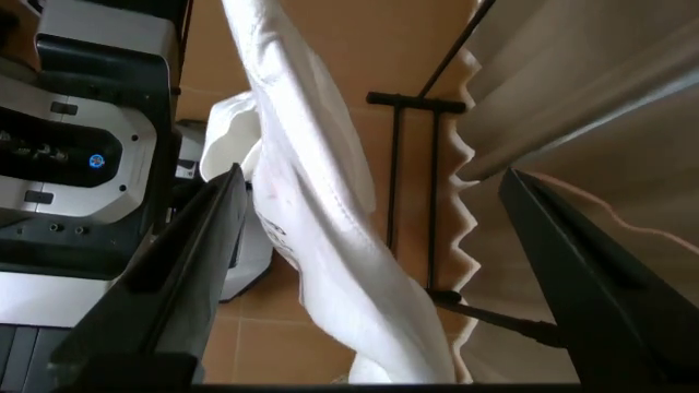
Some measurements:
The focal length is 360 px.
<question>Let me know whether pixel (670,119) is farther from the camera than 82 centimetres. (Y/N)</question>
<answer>N</answer>
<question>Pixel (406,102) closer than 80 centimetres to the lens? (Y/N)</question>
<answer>N</answer>
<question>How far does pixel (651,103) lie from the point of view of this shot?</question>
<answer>62 centimetres</answer>
